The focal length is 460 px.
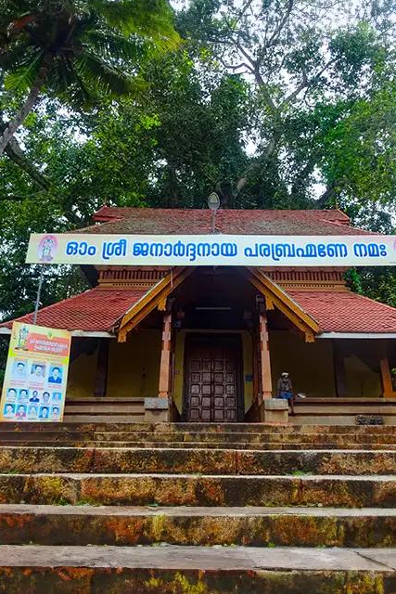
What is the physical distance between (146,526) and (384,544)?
1.54 meters

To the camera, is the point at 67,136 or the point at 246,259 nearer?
the point at 246,259

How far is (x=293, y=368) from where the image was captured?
12.1m

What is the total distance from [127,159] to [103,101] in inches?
86.5

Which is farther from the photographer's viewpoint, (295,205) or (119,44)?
(295,205)

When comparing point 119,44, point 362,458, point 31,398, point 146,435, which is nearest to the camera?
point 362,458

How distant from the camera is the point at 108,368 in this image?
1219cm

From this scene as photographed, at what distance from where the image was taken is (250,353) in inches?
485

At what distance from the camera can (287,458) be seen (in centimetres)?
416

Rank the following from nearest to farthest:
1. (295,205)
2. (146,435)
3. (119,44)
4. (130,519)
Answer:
(130,519), (146,435), (119,44), (295,205)

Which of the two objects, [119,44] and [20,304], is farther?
[20,304]

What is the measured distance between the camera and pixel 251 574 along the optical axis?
2301mm

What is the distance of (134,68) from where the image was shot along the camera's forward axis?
63.7 feet

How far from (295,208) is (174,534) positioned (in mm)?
20410

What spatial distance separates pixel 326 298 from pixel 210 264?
4.91 m

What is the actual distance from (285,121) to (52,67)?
13.3m

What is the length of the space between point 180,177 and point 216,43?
34.2 ft

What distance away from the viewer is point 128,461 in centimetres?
421

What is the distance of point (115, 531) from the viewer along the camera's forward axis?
9.80ft

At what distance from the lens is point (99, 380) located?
11354 millimetres

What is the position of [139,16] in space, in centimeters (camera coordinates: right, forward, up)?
(-153, 1210, 737)

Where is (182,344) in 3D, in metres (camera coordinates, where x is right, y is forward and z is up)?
(-0.42, 12.44, -1.28)

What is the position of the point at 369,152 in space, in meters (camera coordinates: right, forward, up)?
(7.01, 18.67, 5.89)
